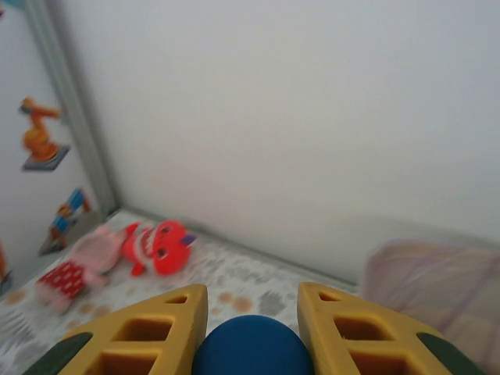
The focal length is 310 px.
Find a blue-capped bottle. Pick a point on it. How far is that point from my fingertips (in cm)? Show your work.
Where the fingertips would meet: pixel (252, 299), depth ≈ 9.4 cm
Blue-capped bottle: pixel (251, 350), depth ≈ 7.0 cm
Forward = object depth - fingertip depth = 7.0 - 9.4 = -2.4 cm
Right of the fingertips ≈ 0.0 cm
Down from the fingertips ≈ 0.3 cm
Straight-line distance = sqrt(forward^2 + right^2 + down^2) = sqrt((-2.4)^2 + 0.0^2 + 0.3^2) = 2.4 cm
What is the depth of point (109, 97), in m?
0.772
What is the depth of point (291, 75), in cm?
52.5
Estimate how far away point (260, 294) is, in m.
0.661
